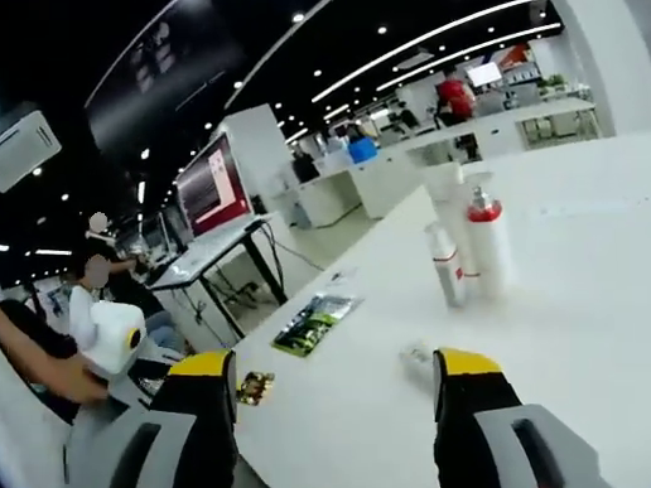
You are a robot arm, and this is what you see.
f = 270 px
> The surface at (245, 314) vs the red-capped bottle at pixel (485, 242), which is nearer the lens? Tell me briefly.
The red-capped bottle at pixel (485, 242).
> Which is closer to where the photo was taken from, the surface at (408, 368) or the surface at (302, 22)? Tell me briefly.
That would be the surface at (408, 368).
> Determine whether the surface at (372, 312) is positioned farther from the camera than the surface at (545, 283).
Yep.
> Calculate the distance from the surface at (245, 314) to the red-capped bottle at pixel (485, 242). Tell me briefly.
Looks like 230.1 centimeters.
